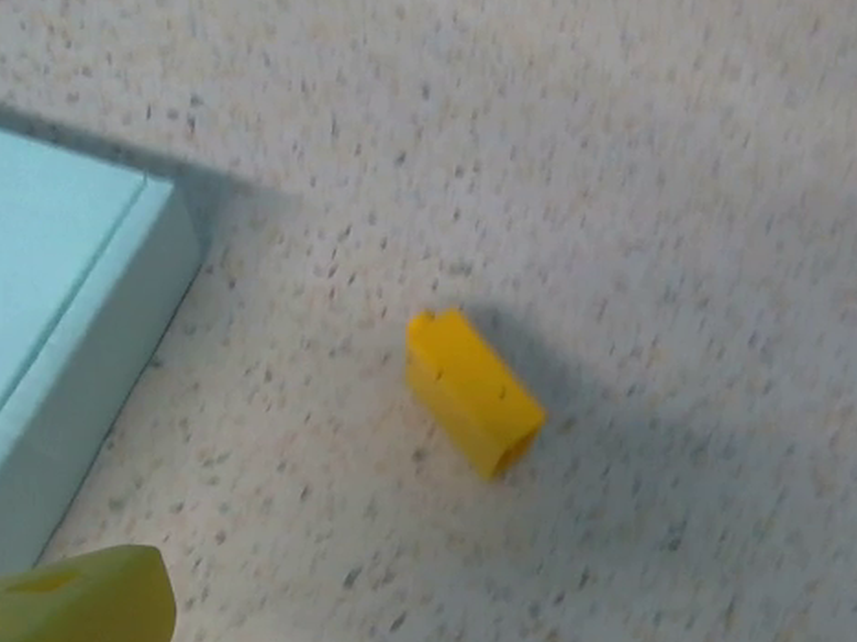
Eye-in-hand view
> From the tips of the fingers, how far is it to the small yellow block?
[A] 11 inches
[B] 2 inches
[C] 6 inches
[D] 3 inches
D
